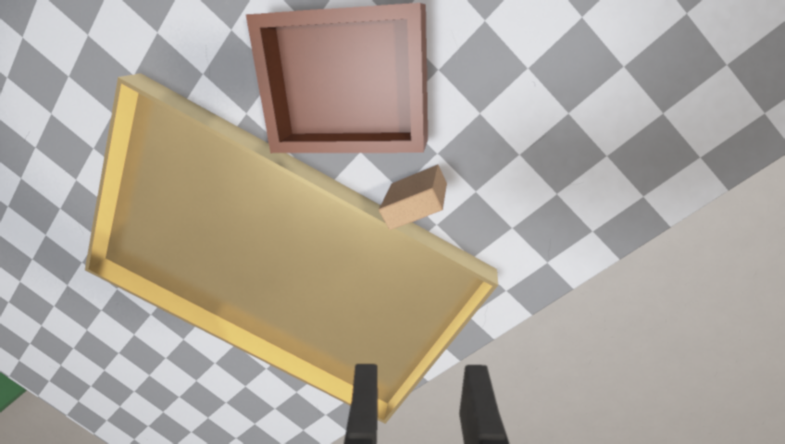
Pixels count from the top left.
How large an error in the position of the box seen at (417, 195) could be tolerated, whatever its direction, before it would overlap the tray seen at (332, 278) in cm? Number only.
1.1
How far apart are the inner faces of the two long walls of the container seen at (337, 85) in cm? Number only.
7.3
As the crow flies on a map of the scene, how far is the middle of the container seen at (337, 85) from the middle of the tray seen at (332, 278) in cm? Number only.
17.4
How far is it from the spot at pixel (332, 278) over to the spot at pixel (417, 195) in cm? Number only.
14.0
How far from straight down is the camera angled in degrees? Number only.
27
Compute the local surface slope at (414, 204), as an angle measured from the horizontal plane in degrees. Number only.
0
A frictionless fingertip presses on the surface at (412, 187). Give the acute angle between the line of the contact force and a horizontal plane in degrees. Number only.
0
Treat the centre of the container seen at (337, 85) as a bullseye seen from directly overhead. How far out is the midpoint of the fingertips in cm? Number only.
10.1
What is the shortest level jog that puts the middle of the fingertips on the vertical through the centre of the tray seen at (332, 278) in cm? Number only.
17.1
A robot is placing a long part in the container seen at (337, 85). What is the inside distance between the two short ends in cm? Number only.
9.4
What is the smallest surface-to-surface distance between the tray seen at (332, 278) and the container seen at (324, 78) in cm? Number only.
1.0
